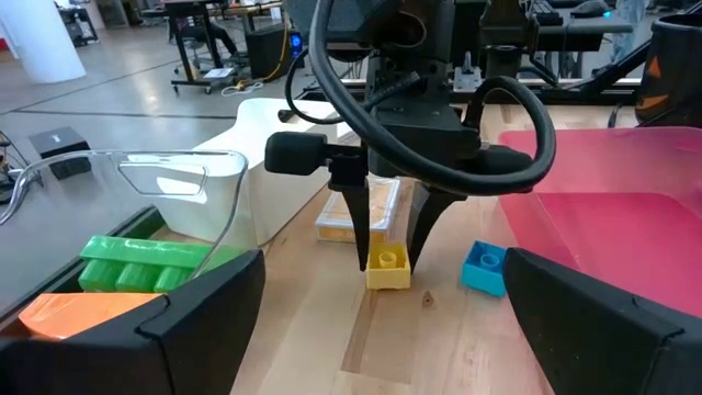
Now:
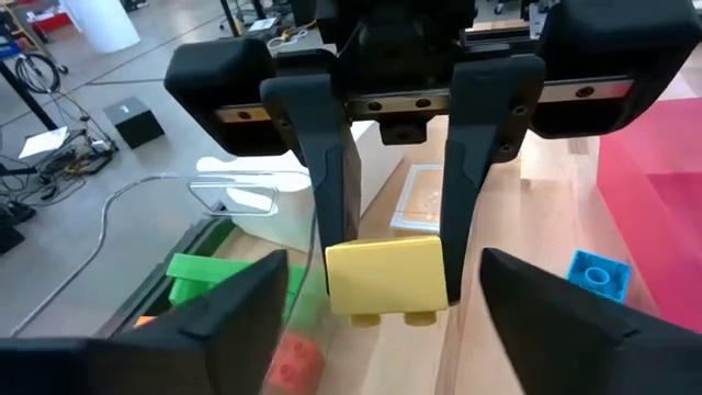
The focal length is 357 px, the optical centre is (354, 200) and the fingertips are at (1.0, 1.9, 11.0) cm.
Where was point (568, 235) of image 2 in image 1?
[472, 231]
